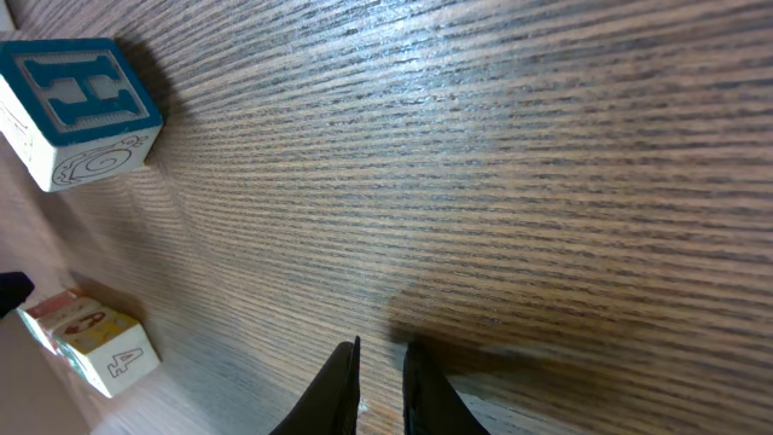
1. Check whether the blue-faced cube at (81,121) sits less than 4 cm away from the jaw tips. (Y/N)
N
